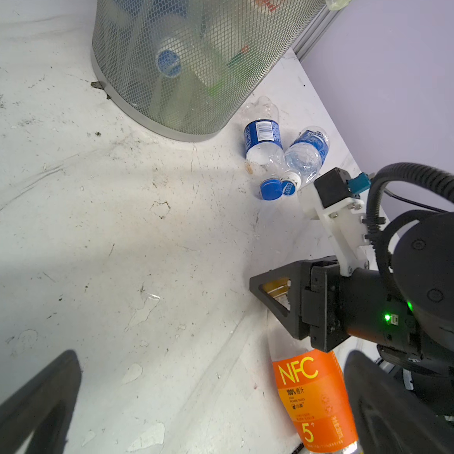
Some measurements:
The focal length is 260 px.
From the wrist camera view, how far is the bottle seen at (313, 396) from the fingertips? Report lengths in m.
0.204 m
